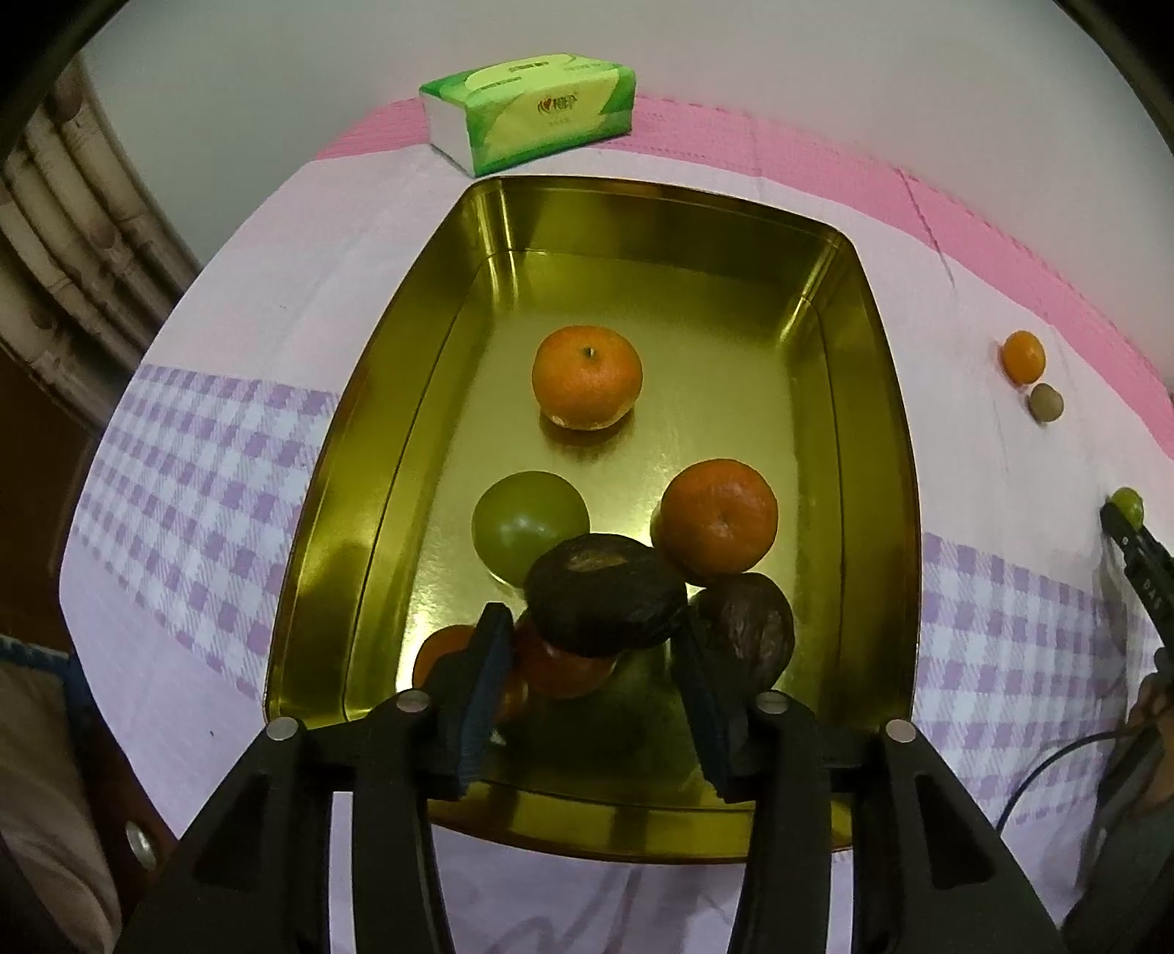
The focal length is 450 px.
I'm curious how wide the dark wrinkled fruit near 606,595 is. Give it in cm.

4.0

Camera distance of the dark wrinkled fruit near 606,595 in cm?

10.3

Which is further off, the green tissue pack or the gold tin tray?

green tissue pack

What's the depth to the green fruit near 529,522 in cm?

12.6

